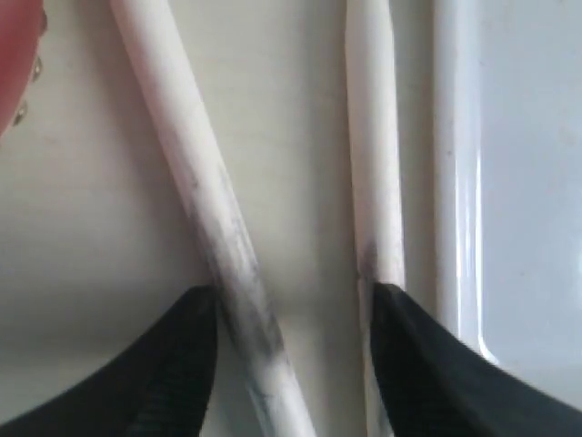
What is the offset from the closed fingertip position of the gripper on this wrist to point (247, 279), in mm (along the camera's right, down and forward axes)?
(-13, -10, 3)

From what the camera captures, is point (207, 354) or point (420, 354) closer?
point (420, 354)

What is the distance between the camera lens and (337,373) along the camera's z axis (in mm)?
137

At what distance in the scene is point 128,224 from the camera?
12.2 centimetres

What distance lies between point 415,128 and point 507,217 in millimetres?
42

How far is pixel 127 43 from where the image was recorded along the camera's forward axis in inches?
4.54

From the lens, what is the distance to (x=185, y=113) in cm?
11.7

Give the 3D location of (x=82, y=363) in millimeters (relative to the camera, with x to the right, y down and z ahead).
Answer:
(-56, 45, 122)

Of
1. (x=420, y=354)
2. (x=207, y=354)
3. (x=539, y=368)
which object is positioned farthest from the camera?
(x=539, y=368)

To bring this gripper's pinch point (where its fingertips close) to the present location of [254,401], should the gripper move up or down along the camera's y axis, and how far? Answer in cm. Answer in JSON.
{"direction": "down", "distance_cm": 2.6}

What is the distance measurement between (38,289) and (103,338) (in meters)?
0.021

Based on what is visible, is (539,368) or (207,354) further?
(539,368)

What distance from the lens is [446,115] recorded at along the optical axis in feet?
0.447

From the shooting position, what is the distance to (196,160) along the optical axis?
0.386ft

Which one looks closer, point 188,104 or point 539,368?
point 188,104

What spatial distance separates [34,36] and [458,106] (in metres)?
0.112

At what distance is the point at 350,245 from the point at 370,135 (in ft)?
0.109

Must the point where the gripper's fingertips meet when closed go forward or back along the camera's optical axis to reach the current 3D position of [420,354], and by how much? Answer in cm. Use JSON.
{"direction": "back", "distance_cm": 3.7}

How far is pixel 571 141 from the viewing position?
0.146 m

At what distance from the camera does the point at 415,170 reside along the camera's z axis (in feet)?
0.447

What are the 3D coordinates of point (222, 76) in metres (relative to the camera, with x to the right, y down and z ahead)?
(-0.019, -0.034, 0.125)

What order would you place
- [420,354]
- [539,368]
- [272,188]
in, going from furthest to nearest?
[539,368], [272,188], [420,354]

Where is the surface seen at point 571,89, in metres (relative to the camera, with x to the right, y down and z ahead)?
(0.090, -0.035, 0.145)

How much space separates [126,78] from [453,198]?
100 mm

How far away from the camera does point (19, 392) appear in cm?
12.0

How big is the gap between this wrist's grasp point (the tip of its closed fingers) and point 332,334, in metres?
0.022
